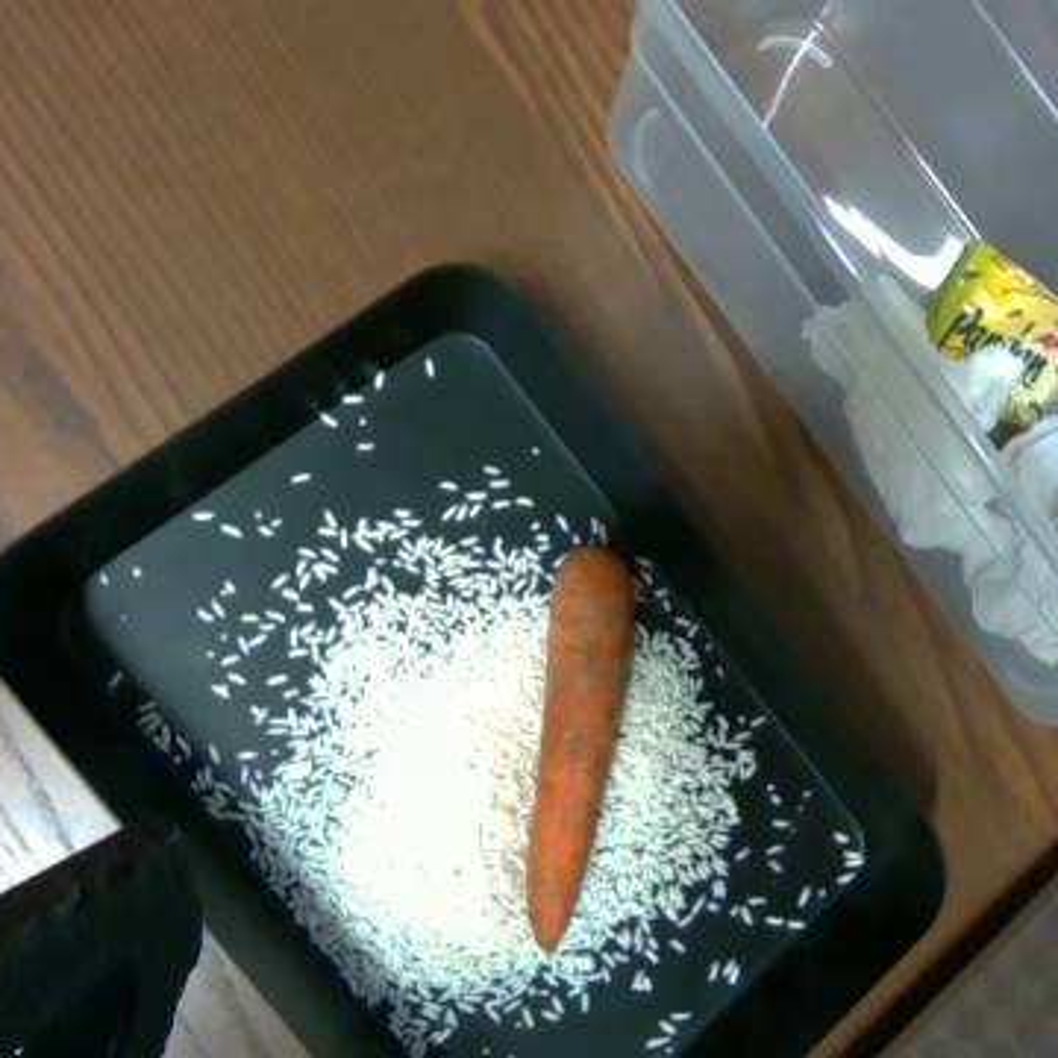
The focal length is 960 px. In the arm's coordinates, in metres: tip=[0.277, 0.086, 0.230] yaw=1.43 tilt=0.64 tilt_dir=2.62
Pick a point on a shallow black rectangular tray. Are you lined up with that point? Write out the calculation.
Shallow black rectangular tray: at (42, 648)
Going straight down, the gripper lands at: (451, 717)
Offset right in the image ≈ -0.123 m
Offset up in the image ≈ 0.021 m
Image right, in the arm's axes = (cos(yaw), sin(yaw)) = (cos(1.43), sin(1.43)) = (0.140, 0.990)
Image up, in the arm's axes = (-sin(yaw), cos(yaw)) = (-0.990, 0.140)
Move = offset right · image right + offset up · image up = -0.123 · (0.140, 0.990) + 0.021 · (-0.990, 0.140) = (-0.038, -0.119) m
New position = tip + move = (0.277, 0.086) + (-0.038, -0.119) = (0.239, -0.033) m
Length of the move = √((-0.038)² + (-0.119)²) = 0.125 m
Lined up (within 0.02 m)? 0.125 ≥ 0.02, so no
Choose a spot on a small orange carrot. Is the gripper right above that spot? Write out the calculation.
Small orange carrot: at (592, 601)
Going straight down, the gripper lands at: (451, 717)
Offset right in the image ≈ 0.042 m
Offset up in the image ≈ 0.038 m
Image right, in the arm's axes = (cos(yaw), sin(yaw)) = (cos(1.43), sin(1.43)) = (0.140, 0.990)
Image up, in the arm's axes = (-sin(yaw), cos(yaw)) = (-0.990, 0.140)
Move = offset right · image right + offset up · image up = 0.042 · (0.140, 0.990) + 0.038 · (-0.990, 0.140) = (-0.032, 0.047) m
New position = tip + move = (0.277, 0.086) + (-0.032, 0.047) = (0.245, 0.133) m
Length of the move = √((-0.032)² + 0.047²) = 0.057 m
Lined up (within 0.02 m)? 0.057 ≥ 0.02, so no
